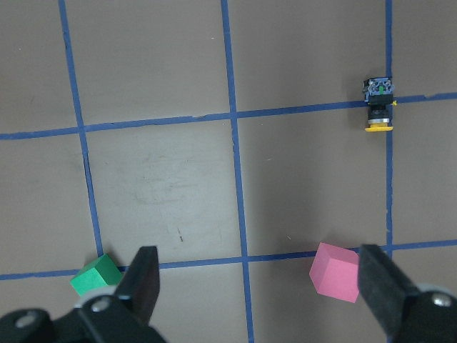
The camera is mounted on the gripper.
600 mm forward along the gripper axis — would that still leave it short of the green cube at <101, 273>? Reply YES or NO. NO.
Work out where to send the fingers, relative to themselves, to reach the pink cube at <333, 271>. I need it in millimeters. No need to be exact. Right by 127 mm, down by 175 mm, forward by 304 mm.
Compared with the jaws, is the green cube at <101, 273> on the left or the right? Left.
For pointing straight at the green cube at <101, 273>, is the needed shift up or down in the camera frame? Down.
